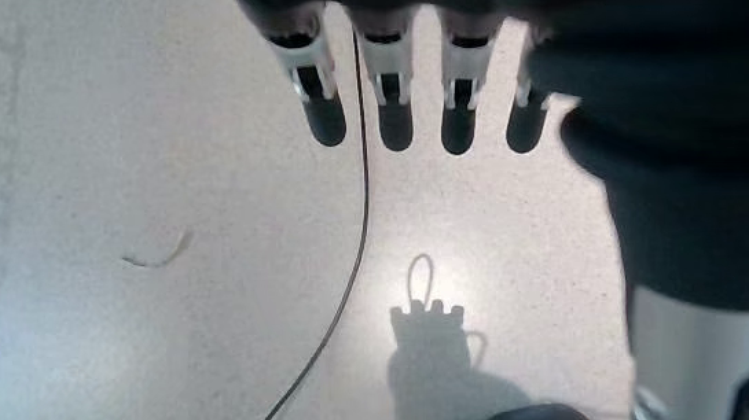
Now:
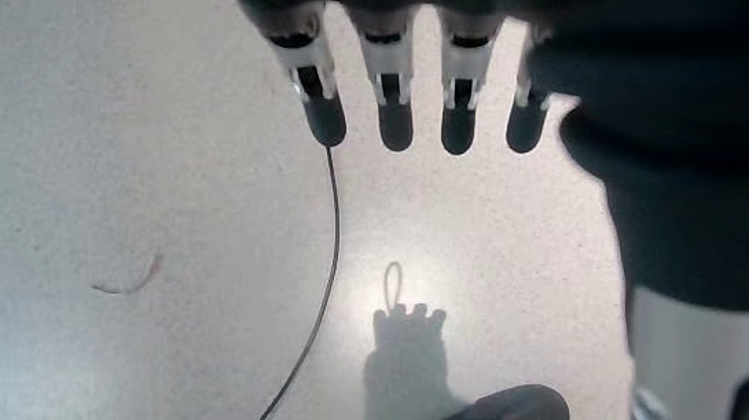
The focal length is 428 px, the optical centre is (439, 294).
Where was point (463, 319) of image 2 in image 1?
[489, 326]
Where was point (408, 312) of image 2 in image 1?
[431, 312]
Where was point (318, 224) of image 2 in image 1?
[347, 214]
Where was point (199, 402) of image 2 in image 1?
[213, 384]
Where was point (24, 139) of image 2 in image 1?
[73, 108]
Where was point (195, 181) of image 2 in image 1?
[231, 162]
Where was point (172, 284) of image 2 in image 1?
[198, 263]
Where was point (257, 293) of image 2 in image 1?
[280, 278]
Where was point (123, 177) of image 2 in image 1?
[162, 153]
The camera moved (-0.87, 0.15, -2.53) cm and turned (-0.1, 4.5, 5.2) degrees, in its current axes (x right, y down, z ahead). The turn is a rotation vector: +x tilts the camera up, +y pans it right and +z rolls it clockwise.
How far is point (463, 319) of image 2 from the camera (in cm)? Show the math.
Same point in image 1: (489, 326)
Lens distortion: small
Without the rotation = (489, 326) rotated by (0.1, -4.5, -5.2) degrees = (458, 322)
Shift in x = 458 − 463 = -5 px, too small to triangulate
Estimated depth ≈ 50.6 cm
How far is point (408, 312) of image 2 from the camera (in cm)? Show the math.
Same point in image 1: (431, 312)
Lens distortion: small
Without the rotation = (431, 312) rotated by (0.1, -4.5, -5.2) degrees = (399, 314)
Shift in x = 399 − 408 = -9 px, too small to triangulate
Estimated depth ≈ 50.3 cm
